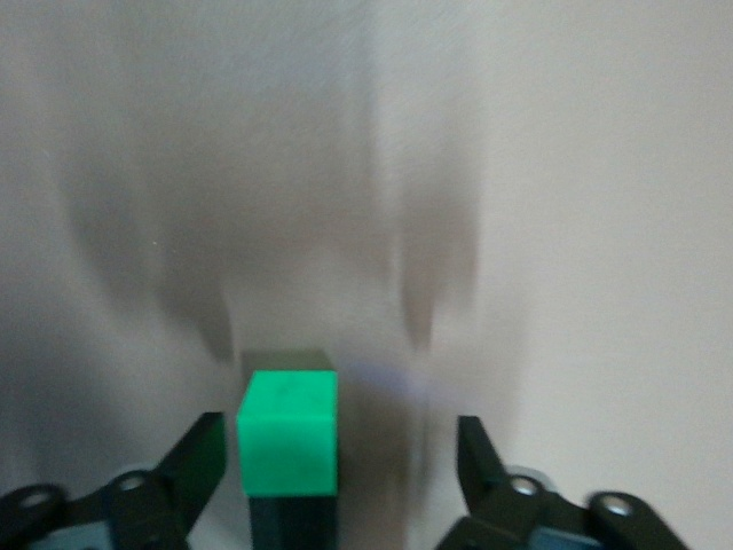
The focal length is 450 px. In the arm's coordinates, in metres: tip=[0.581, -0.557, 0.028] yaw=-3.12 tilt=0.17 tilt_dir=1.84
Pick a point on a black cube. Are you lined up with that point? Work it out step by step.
Black cube: at (292, 521)
Spot straight below the gripper: (342, 447)
Error right in the image ~ -0.024 m
Error up in the image ~ -0.053 m
Image right, in the arm's axes = (cos(yaw), sin(yaw)) = (cos(-3.12), sin(-3.12)) = (-1.000, -0.022)
Image up, in the arm's axes = (-sin(yaw), cos(yaw)) = (0.022, -1.000)
Move = error right * image right + error up * image up = -0.024 * (-1.000, -0.022) + (-0.053) * (0.022, -1.000) = (0.023, 0.054) m
New position = tip + move = (0.581, -0.557) + (0.023, 0.054) = (0.604, -0.503) m
Length of the move = sqrt(0.023**2 + 0.054**2) = 0.059 m
Lined up (within 0.02 m)? 0.059 >= 0.02, so no
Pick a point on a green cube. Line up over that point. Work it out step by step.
Green cube: at (289, 433)
Spot straight below the gripper: (342, 447)
Error right in the image ~ -0.016 m
Error up in the image ~ 0.016 m
Image right, in the arm's axes = (cos(yaw), sin(yaw)) = (cos(-3.12), sin(-3.12)) = (-1.000, -0.022)
Image up, in the arm's axes = (-sin(yaw), cos(yaw)) = (0.022, -1.000)
Move = error right * image right + error up * image up = -0.016 * (-1.000, -0.022) + 0.016 * (0.022, -1.000) = (0.016, -0.016) m
New position = tip + move = (0.581, -0.557) + (0.016, -0.016) = (0.597, -0.573) m
Length of the move = sqrt(0.016**2 + (-0.016)**2) = 0.023 m
Lined up before the move (within 0.02 m)? 0.023 >= 0.02, so no
